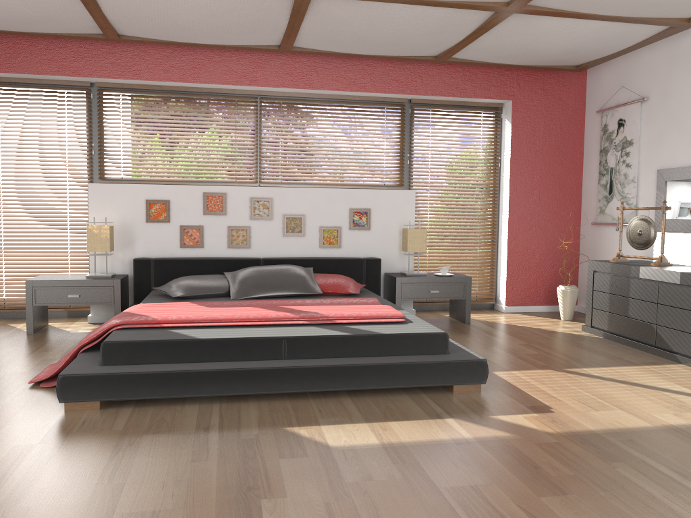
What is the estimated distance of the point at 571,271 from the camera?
556cm

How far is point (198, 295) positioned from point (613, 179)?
12.7 ft

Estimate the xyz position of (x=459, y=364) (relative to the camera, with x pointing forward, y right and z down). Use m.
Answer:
(3.22, 0.62, 0.57)

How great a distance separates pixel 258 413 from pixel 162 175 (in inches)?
127

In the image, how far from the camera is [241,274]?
4.69 m

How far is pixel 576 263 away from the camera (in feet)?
20.1

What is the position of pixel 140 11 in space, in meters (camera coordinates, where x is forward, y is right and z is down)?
(4.12, -1.41, -1.71)

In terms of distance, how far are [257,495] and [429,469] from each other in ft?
2.16

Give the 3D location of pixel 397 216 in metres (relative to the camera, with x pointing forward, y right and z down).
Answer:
(5.63, 0.49, -0.40)

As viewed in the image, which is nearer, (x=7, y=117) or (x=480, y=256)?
(x=7, y=117)

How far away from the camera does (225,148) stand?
5607 mm

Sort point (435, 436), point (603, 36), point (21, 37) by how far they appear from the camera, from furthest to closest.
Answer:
1. point (21, 37)
2. point (603, 36)
3. point (435, 436)

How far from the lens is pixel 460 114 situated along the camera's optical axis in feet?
19.6

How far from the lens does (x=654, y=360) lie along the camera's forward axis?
160 inches

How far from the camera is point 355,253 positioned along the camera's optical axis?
5.57 m

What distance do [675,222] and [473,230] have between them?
73.5 inches

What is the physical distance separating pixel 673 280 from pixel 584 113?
2533mm

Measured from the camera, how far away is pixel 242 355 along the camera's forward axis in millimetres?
3143

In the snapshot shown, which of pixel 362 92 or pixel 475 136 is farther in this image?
pixel 475 136

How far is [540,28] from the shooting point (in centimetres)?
442

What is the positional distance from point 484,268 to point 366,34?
274 cm

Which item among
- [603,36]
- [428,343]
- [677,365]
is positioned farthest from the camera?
[603,36]

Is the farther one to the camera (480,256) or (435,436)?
(480,256)
